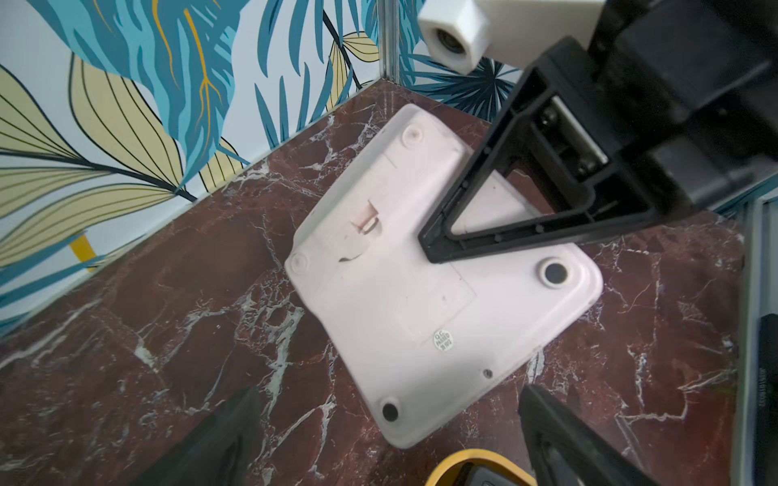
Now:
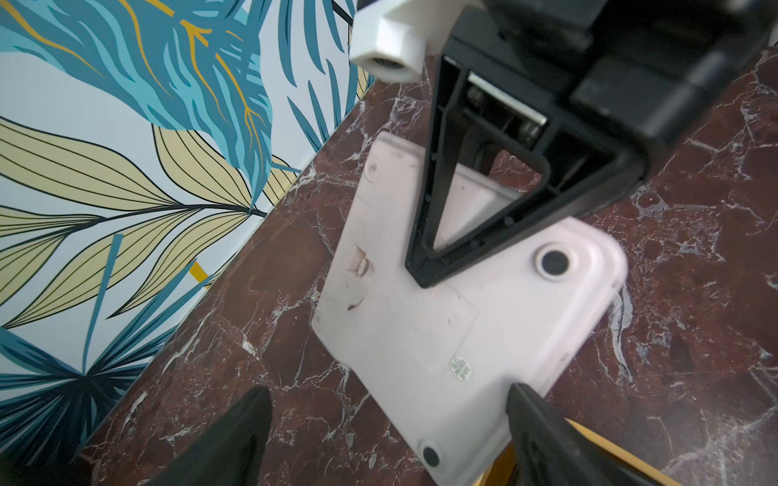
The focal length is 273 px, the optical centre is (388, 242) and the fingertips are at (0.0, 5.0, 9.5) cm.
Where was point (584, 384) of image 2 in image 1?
[504, 422]
